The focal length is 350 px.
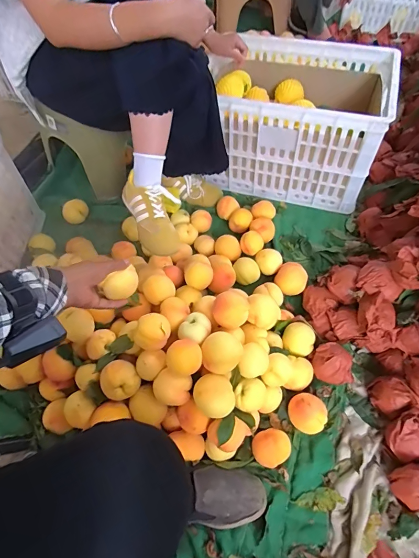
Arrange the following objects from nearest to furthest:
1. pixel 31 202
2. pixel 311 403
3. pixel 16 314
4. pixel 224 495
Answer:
pixel 16 314 → pixel 224 495 → pixel 311 403 → pixel 31 202

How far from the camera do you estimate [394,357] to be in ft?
2.44

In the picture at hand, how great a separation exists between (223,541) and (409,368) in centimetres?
48.6

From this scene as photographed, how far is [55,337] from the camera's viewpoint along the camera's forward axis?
0.42 metres

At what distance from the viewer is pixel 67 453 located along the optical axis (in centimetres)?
33.3

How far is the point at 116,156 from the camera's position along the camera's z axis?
1066mm

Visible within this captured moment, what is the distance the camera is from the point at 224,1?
1.61 m

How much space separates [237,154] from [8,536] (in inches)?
36.99

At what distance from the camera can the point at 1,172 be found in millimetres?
841

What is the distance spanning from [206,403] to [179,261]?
0.40 metres

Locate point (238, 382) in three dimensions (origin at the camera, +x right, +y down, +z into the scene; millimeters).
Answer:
(55, 199, 663)

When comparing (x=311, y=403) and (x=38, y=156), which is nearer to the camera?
(x=311, y=403)

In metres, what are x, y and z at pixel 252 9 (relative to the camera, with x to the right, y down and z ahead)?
(0.214, -1.340, 1.722)

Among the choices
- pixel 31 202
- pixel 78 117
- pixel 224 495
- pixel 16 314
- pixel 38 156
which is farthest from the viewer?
pixel 38 156

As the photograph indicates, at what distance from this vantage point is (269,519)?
0.64 meters

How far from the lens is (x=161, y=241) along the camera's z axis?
0.73 meters

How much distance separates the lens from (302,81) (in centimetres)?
110.7

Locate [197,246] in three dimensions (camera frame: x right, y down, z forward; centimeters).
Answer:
(-3.4, -8.9, 96.1)

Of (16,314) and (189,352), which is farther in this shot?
(189,352)

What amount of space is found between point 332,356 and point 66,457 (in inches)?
21.49

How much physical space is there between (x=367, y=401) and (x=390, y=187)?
2.004 feet

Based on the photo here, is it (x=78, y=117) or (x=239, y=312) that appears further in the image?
(x=78, y=117)

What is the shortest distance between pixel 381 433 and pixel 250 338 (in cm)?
32.9
